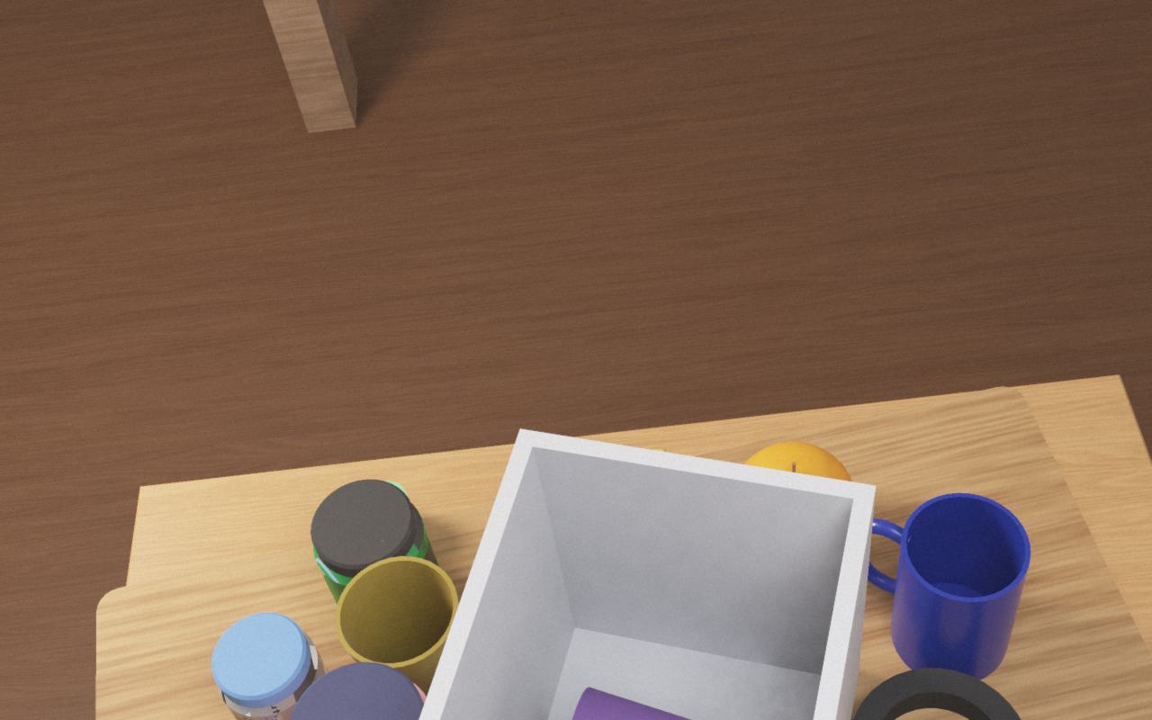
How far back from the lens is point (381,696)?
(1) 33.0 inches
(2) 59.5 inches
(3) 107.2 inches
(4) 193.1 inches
1
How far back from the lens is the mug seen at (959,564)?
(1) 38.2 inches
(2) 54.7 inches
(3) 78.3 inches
1
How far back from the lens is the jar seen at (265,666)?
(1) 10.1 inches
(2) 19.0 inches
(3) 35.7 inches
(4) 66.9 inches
3
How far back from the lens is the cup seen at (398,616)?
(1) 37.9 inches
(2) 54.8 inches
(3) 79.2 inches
1
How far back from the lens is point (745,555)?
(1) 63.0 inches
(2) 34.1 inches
2
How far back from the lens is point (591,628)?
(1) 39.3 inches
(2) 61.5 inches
1
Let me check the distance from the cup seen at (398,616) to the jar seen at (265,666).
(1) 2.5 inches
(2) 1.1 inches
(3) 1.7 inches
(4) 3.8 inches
4
